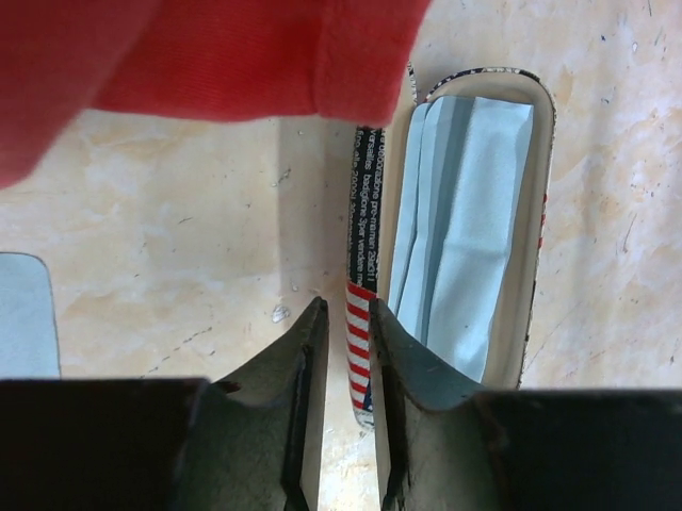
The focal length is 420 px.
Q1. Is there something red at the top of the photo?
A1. Yes, there is.

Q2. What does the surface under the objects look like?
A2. Beige and marbled, with darker marks.

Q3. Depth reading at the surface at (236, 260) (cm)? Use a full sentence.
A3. The camera is separated from the surface at (236, 260) by 18.8 cm.

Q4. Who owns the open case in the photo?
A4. The photo can't tell.

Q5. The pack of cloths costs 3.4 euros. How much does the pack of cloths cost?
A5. The pack of cloths costs 3.4 euros.

